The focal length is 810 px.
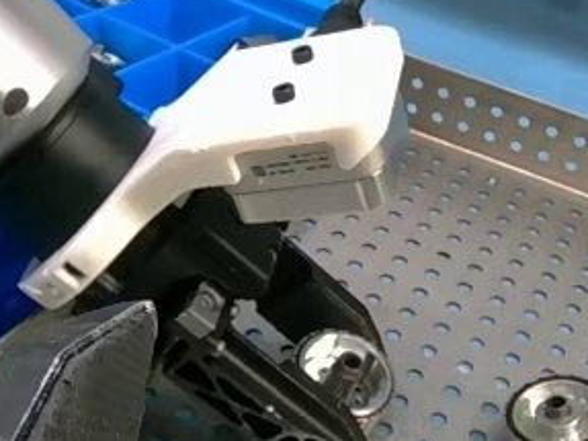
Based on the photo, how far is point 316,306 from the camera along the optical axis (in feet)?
0.897

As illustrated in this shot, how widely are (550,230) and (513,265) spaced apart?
37 mm

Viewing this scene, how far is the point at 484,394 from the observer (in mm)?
289

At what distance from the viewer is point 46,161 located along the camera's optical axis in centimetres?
20.5

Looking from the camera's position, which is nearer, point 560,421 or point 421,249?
point 560,421

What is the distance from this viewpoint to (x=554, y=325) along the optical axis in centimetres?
32.5

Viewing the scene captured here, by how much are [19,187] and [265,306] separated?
9.7 cm

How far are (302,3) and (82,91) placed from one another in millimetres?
241

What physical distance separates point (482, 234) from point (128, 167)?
0.209 meters

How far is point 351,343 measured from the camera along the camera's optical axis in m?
0.267

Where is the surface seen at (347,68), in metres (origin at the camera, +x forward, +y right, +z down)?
(0.192, 0.013, -0.036)

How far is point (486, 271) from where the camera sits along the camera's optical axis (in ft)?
1.139

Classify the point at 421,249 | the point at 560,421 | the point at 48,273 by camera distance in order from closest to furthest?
the point at 48,273, the point at 560,421, the point at 421,249

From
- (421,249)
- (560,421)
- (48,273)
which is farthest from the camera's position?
(421,249)

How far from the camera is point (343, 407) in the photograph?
25.1cm

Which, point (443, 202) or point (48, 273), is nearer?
point (48, 273)

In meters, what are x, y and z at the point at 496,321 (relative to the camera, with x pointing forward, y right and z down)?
(0.323, 0.083, 0.042)

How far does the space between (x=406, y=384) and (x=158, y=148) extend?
13.7 cm

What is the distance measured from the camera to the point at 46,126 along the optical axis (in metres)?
0.203

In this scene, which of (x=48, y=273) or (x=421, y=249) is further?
(x=421, y=249)

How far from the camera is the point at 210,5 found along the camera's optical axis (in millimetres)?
452

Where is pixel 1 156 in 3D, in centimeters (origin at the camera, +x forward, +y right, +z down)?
(20.2, -7.2, -1.5)

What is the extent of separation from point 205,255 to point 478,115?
248 millimetres
